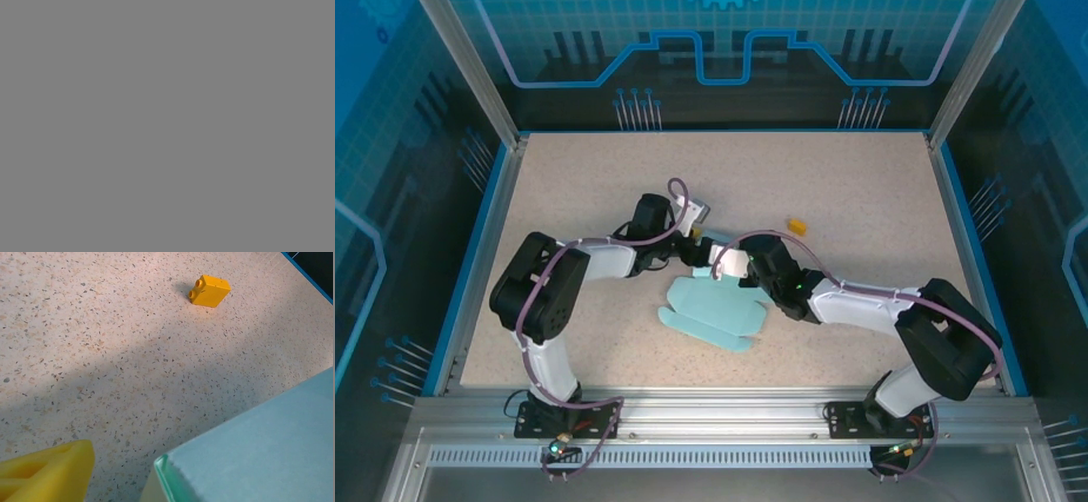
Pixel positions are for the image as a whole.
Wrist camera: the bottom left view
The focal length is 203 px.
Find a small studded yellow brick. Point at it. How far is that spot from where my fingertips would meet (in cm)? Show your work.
Where the fingertips would meet: pixel (169, 451), depth ≈ 9.3 cm
Small studded yellow brick: pixel (209, 291), depth ≈ 23.3 cm
Forward = object depth - fingertip depth = 23.3 - 9.3 = 14.0 cm
Right of the fingertips ≈ 4.8 cm
Down from the fingertips ≈ -13.3 cm
Distance = √(forward² + right² + down²) = √(14.0² + 4.8² + (-13.3)²) = 19.9 cm
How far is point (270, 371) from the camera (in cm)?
25.6
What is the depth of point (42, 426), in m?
0.128
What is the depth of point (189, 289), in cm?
25.8
